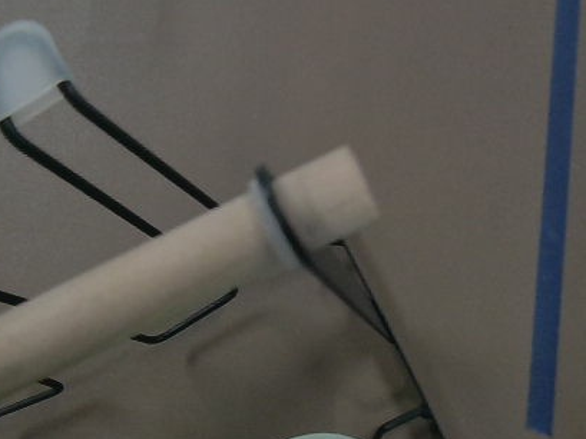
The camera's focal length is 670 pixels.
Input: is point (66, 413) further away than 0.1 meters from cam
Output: Yes.
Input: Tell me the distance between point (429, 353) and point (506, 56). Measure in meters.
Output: 0.139 meters.
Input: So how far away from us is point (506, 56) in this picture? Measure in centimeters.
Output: 30.5 centimeters.
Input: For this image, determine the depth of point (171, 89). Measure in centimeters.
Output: 33.5 centimeters.
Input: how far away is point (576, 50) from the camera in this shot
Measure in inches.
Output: 11.8 inches.
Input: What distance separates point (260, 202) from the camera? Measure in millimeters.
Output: 115 millimeters.
